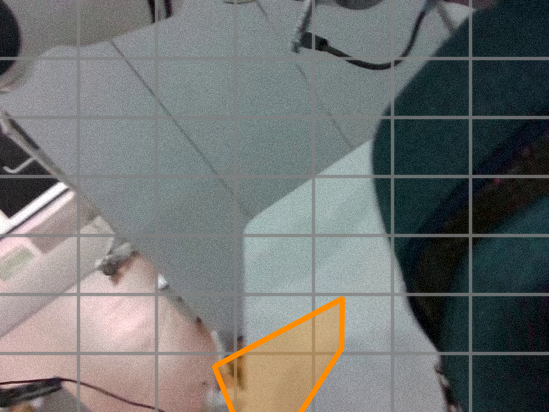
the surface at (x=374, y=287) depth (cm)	43
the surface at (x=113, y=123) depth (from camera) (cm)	150
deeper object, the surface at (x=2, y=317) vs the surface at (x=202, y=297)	surface at (x=2, y=317)
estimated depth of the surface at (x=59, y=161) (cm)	153
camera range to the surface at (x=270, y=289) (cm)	53
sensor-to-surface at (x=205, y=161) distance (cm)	154
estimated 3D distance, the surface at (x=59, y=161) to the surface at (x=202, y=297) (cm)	63
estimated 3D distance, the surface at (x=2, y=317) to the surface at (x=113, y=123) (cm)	282
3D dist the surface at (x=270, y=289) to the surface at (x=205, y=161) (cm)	106
